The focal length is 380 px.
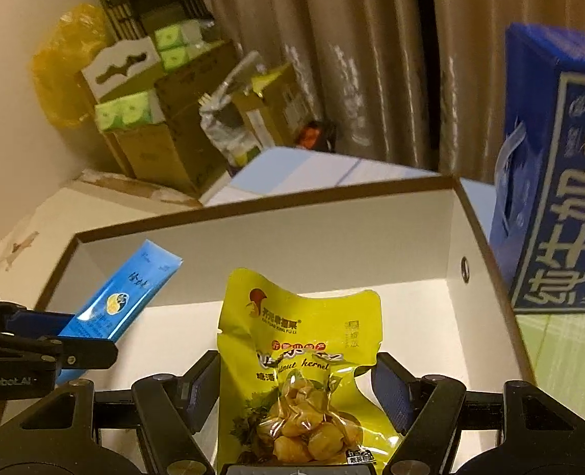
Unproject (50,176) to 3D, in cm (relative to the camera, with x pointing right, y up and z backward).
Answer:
(-103.7, 28.4, -139.5)

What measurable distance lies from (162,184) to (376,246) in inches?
39.93

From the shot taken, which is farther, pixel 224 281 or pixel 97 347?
pixel 224 281

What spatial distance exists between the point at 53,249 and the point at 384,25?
134.9cm

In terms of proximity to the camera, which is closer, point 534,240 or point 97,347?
point 97,347

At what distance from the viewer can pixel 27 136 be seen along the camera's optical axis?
4.099 ft

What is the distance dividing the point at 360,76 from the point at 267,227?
52.12 inches

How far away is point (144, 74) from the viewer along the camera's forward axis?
1187 mm

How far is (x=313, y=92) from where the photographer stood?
1.565 meters

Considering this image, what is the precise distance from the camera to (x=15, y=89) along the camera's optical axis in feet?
3.728

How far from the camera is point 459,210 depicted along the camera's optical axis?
0.859 feet

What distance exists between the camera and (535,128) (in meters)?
0.195

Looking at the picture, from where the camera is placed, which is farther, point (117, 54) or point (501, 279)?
point (117, 54)

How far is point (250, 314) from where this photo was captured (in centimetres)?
16.2

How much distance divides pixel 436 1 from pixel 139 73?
102.0 centimetres

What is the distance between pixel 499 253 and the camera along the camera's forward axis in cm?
30.9

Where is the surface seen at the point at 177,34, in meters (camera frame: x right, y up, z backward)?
(-0.391, 0.701, -1.137)
